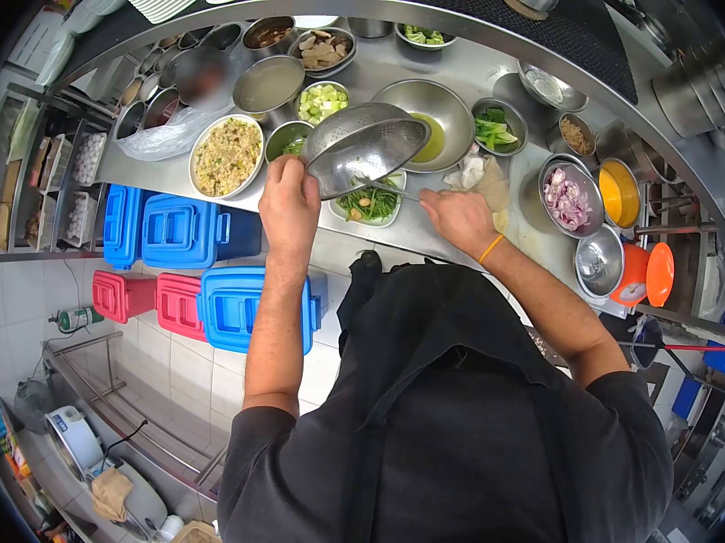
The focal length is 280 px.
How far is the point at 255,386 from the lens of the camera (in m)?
0.370

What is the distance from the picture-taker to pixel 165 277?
1080mm

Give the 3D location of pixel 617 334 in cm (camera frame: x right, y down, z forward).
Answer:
(148.5, 36.4, 108.4)

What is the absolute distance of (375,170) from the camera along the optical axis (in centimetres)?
51.6

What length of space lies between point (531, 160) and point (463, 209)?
1.116ft

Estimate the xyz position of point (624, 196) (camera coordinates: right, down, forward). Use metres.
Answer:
(0.702, -0.208, 0.475)

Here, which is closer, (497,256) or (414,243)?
(497,256)

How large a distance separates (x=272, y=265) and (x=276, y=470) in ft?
0.875

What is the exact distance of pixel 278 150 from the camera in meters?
0.600

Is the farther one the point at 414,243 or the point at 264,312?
the point at 414,243

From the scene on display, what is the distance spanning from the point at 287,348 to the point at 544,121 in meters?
0.854

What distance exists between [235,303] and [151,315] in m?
1.418

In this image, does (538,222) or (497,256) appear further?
(538,222)

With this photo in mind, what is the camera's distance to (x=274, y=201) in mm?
333

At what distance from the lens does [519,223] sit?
558 mm

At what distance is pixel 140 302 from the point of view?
125.3 centimetres

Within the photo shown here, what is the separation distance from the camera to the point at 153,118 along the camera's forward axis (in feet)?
1.943

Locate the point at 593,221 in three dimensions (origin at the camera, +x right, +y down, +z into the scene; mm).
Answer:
(492, -109, 437)

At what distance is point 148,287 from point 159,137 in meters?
1.100

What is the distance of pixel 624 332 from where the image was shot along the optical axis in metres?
1.049

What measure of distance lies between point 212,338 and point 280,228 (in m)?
0.818
